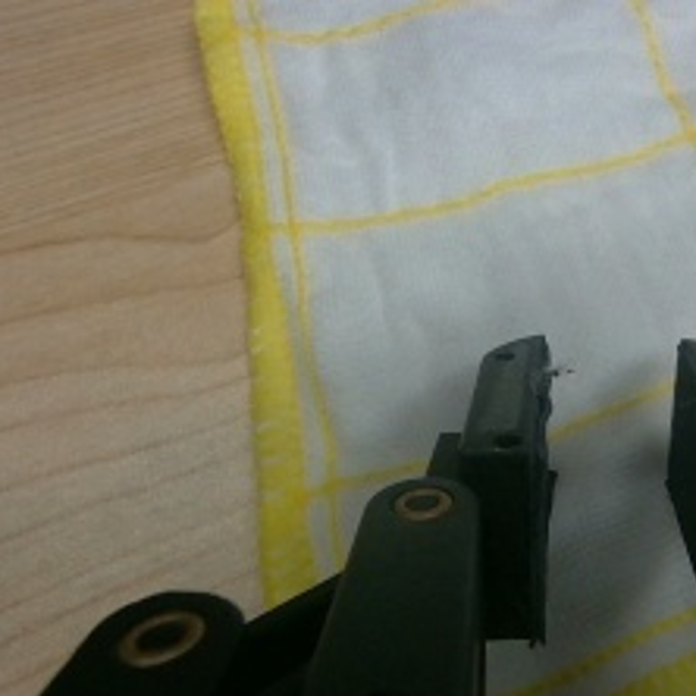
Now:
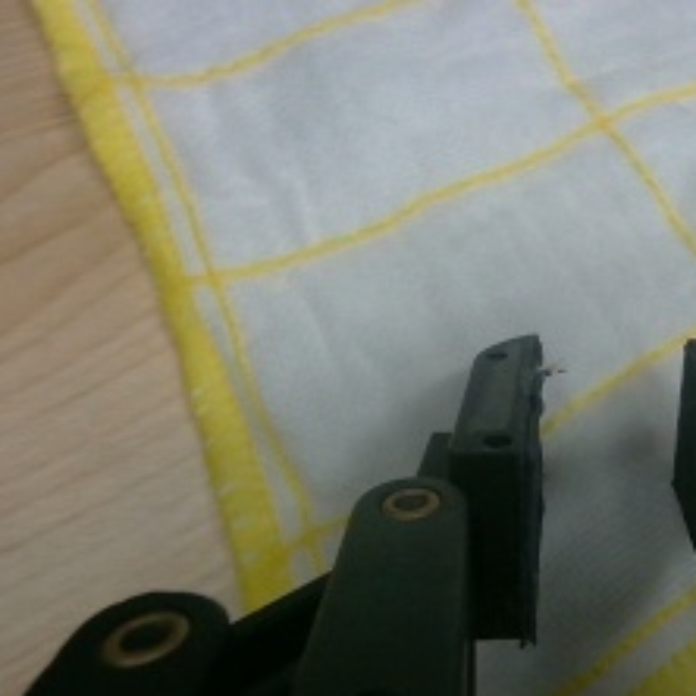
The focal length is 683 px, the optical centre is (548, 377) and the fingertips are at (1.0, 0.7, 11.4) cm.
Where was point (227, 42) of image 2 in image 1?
[351, 8]
